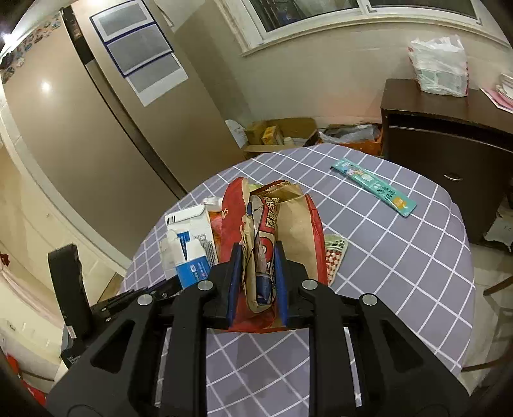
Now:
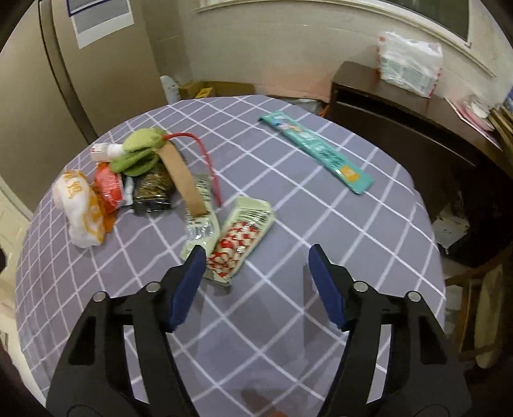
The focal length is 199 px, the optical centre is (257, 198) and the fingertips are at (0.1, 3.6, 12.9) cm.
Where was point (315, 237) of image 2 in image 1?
[376, 251]
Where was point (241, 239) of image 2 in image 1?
[332, 261]
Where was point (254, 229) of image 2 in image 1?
[338, 253]
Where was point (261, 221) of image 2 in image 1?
[340, 247]
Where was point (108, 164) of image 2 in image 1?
[220, 213]
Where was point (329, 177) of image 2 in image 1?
[385, 207]
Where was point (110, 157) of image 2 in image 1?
[221, 208]
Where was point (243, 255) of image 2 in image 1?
[335, 271]
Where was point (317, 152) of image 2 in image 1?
[375, 190]
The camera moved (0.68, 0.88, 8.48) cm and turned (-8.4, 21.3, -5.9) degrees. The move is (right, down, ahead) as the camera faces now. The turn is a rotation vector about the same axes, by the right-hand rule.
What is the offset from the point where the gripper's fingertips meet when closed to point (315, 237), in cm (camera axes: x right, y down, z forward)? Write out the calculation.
In image 1: (376, 251)
Lens distortion: too large to triangulate
Estimated depth: about 14.1 cm
Right of the camera: about 4.3 cm
Down from the camera: about 2.9 cm
From the fingertips = (right, down, depth) - fingertips = (4.3, 2.9, 14.1) - (0.1, 3.6, 12.9) = (4.2, -0.7, 1.2) cm
Between the fingers? maybe
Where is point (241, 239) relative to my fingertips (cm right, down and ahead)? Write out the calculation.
In image 1: (332, 261)
Lens distortion: too large to triangulate
Estimated depth: about 13.6 cm
Right of the camera = (x - centre x) * depth / focal length = (241 - 257) * 13.6 / 199 = -1.1 cm
Down from the camera = (y - centre y) * depth / focal length = (239 - 198) * 13.6 / 199 = 2.8 cm
From the fingertips = (right, down, depth) - fingertips = (-1.1, 2.8, 13.6) - (0.1, 3.6, 12.9) = (-1.2, -0.8, 0.7) cm
Between the fingers? maybe
